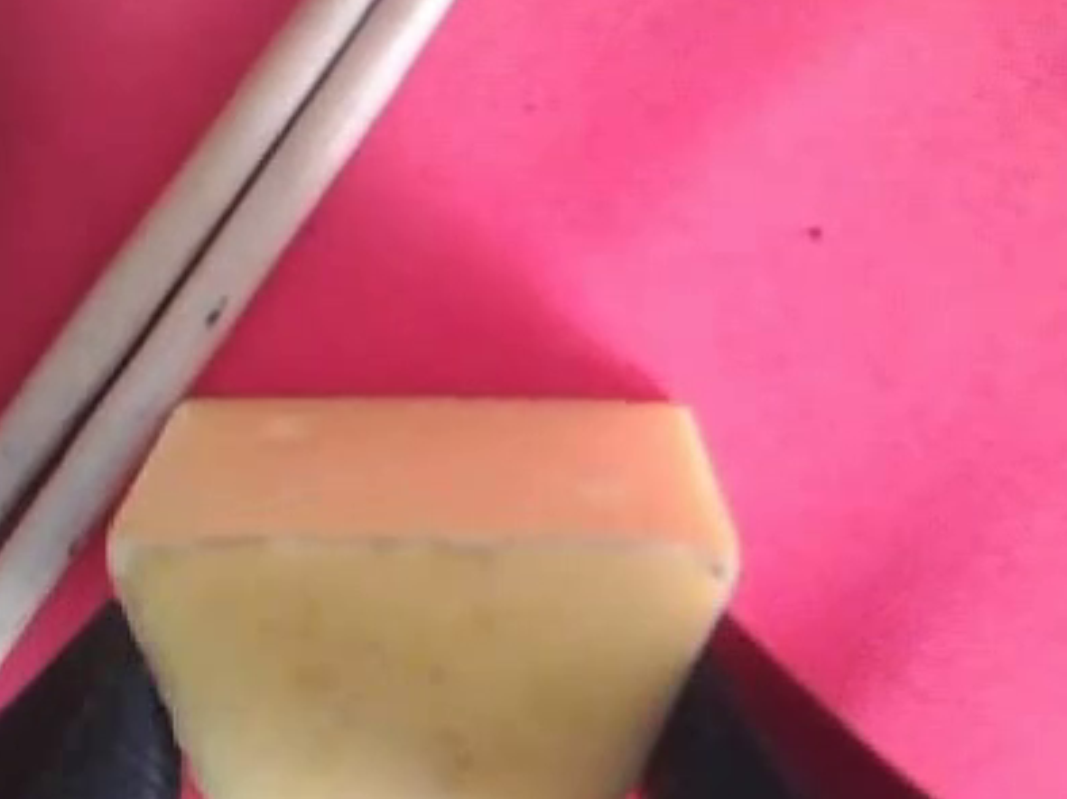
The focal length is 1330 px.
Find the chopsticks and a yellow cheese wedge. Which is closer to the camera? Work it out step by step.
Chopsticks: pixel (223, 274), depth ≈ 13.4 cm
Yellow cheese wedge: pixel (423, 656), depth ≈ 10.7 cm
Compare the depths: 10.7 < 13.4
Closer: yellow cheese wedge
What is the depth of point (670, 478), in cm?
11.5
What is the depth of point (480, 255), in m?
0.13
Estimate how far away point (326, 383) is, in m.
0.14
